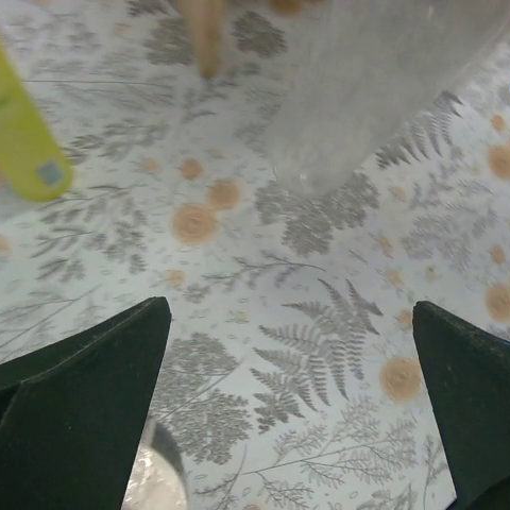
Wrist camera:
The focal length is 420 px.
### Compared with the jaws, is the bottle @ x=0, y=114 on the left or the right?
left

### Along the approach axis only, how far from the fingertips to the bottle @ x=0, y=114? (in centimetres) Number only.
14.1

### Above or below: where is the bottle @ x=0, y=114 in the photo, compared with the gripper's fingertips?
above

